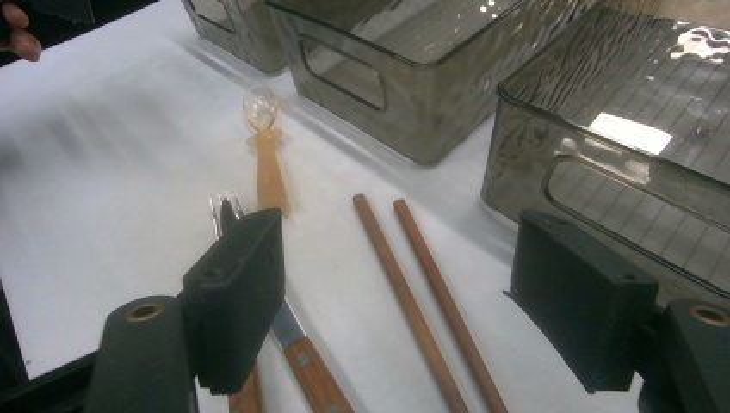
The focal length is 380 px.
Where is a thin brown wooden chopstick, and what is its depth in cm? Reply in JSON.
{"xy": [436, 363], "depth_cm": 17.1}
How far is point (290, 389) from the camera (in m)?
0.173
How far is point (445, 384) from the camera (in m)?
0.166
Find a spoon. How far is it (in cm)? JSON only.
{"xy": [259, 98], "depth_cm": 30.6}
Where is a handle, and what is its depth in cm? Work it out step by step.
Location: (326, 396)
Edge pixels: (304, 389), (329, 374)
Size in the image = sqrt((329 - 304)^2 + (389 - 374)^2) = 29 px
Actual size ≈ 1.2 cm
Depth = focal length * actual size / size in the image = 380 * 1.2 / 29 = 15.7 cm
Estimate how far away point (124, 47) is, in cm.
42.1
